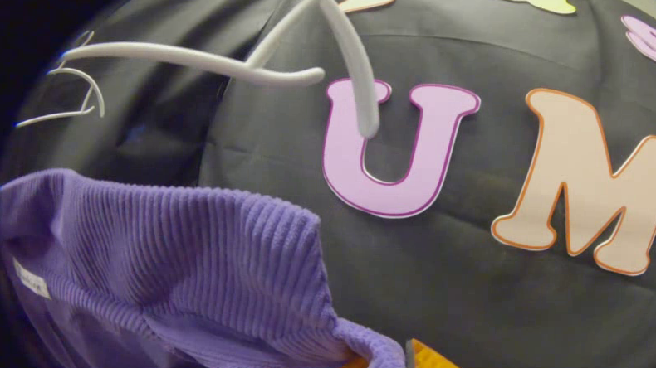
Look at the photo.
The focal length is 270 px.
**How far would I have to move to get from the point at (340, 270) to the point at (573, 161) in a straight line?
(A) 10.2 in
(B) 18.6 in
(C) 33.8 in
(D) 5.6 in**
B

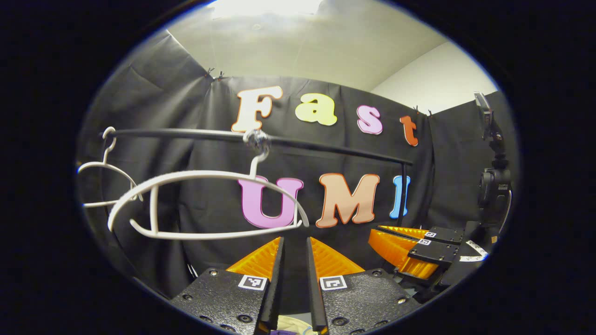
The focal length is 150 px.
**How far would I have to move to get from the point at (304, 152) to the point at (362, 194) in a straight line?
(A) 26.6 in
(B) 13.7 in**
B

